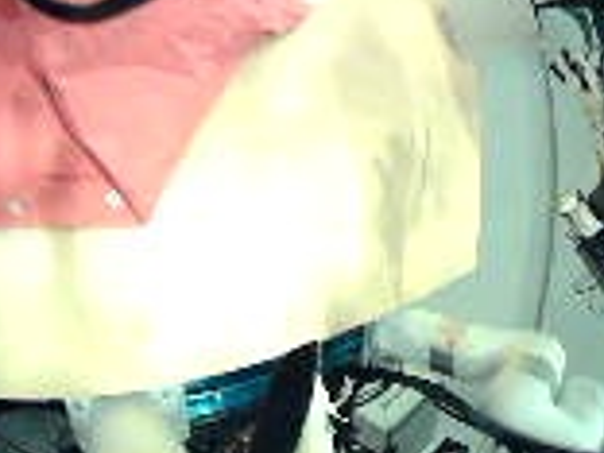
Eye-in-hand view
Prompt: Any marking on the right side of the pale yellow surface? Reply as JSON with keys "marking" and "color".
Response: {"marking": "faint smudgy streaks", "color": "grey"}

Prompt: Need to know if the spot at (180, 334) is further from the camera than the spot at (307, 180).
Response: No.

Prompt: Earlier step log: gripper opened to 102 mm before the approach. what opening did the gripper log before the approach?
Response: 102 mm

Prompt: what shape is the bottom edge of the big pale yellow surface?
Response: gently curved

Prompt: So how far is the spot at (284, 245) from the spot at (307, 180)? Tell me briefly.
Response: approx 7.9 centimetres

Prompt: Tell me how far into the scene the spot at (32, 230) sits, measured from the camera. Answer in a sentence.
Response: That's 17.2 centimetres.

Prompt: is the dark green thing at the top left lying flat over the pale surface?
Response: The thing at the top left lying over the pale surface is pink, not dark green.

